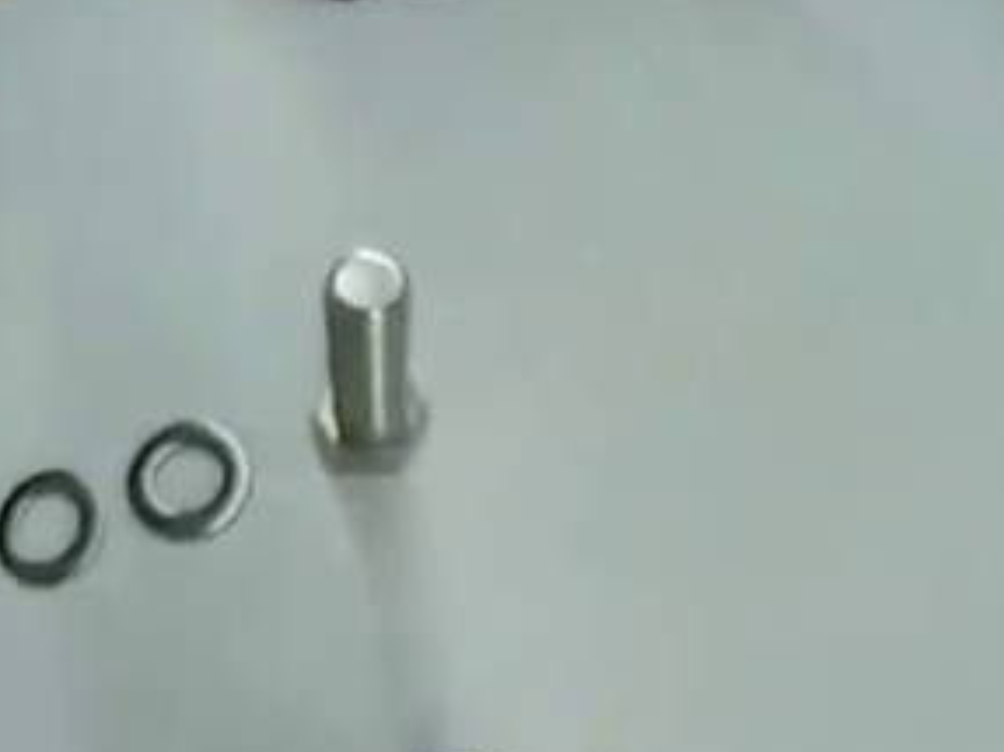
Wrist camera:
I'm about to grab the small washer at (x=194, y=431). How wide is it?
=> 3.6 centimetres
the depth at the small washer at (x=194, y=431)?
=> 21.1 centimetres
